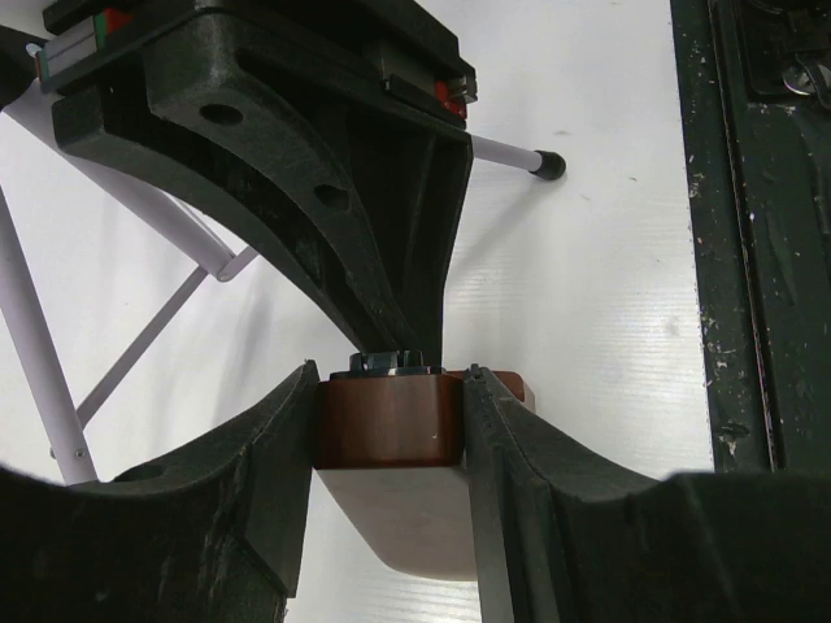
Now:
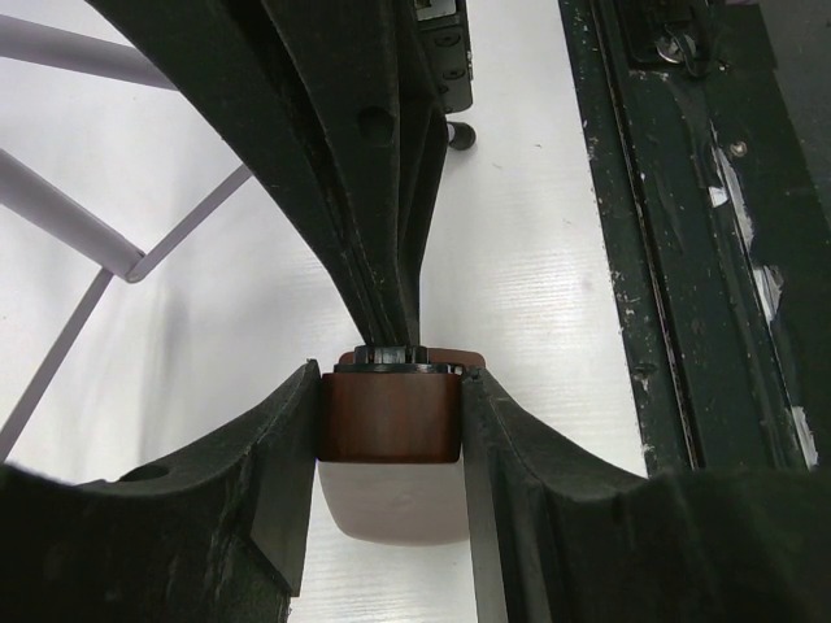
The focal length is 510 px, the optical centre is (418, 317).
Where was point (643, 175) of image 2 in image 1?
[752, 216]
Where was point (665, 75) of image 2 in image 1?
[791, 109]
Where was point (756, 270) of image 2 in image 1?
out of view
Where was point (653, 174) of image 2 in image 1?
[765, 215]
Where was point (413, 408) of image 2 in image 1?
[398, 410]
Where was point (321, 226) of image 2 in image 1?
moved
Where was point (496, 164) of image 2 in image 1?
[585, 195]
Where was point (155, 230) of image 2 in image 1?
hidden
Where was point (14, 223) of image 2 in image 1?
[147, 224]
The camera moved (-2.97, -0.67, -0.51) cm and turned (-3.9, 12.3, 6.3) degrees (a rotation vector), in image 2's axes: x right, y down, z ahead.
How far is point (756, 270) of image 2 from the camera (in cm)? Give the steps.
Match in image 1: out of view, so can't triangulate
Depth by eye ~ 35.0 cm
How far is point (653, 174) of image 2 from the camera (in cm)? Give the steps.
Match in image 1: (765, 215)
Lens distortion: small
Corrected for the turn = (765, 215) rotated by (3.9, -12.3, -6.3) degrees = (615, 163)
Disparity in x = 615 - 653 = -38 px
Pixels from centre = 615 - 418 = 197 px
Depth = (focal length * move right - pixels from centre * move ahead) / disparity = (510 * (-2.97) - 197 * (-0.51)) / (-38) = (-1514.7 - (-100.47)) / (-38) = -1414.23 / (-38) = 37.2 cm
